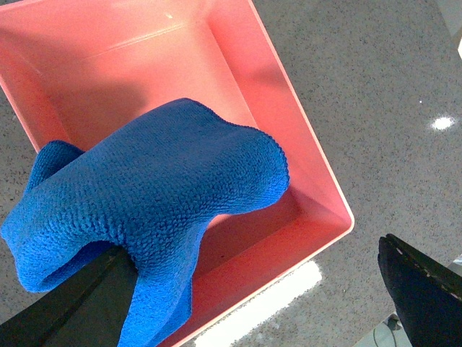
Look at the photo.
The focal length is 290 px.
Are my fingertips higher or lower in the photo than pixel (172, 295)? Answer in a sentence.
The fingertips are higher in the photo.

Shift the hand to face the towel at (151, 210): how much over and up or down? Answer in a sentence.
Jog 3.4 cm to the left and 1.2 cm up.

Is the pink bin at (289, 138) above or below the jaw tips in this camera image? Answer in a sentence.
In the camera image, the pink bin at (289, 138) is above the jaw tips.

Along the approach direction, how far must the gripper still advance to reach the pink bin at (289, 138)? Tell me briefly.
Around 23.3 cm forward.

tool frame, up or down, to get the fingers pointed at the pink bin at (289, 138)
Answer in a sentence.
In gripper coordinates, the vertical direction toward the pink bin at (289, 138) is down.

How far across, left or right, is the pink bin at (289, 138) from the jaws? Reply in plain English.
Roughly 5.8 cm to the right for the pink bin at (289, 138).

